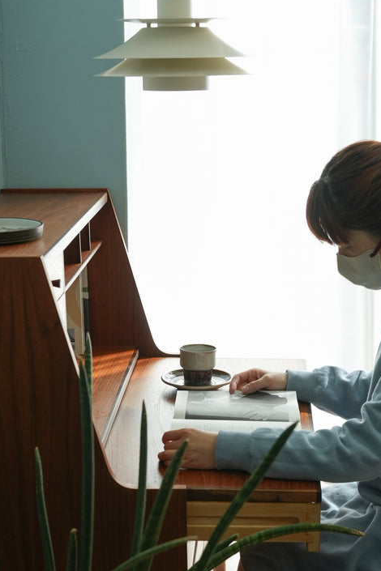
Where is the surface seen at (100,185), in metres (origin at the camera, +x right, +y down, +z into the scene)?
(-0.22, -0.24, 2.49)

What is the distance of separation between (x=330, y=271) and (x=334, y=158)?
1.50 metres

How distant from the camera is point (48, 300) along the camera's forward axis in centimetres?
158

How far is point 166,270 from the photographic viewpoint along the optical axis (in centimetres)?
326

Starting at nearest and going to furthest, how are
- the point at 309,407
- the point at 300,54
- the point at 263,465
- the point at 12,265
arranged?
the point at 263,465 < the point at 12,265 < the point at 309,407 < the point at 300,54

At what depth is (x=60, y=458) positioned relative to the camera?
1.62 m

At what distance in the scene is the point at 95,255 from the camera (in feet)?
7.77

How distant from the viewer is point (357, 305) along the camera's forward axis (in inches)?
127

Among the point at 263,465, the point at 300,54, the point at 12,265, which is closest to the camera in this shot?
the point at 263,465

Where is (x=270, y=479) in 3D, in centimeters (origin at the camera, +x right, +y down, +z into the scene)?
(13, 31, 161)

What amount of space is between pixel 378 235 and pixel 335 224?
0.08 meters

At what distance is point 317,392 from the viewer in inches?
80.1

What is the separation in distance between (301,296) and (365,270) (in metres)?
1.47

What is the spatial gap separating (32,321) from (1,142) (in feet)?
3.10

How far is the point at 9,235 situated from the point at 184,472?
18.9 inches

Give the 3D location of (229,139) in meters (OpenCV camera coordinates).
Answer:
(0.12, -0.45, 3.22)

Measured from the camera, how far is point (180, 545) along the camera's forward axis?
5.31 feet

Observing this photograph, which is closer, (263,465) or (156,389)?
(263,465)

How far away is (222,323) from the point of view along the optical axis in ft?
10.8

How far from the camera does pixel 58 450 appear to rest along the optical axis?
1.61m

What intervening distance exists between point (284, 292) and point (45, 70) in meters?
1.17

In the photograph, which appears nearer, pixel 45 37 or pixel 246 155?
pixel 45 37

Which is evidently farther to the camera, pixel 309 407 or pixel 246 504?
pixel 309 407
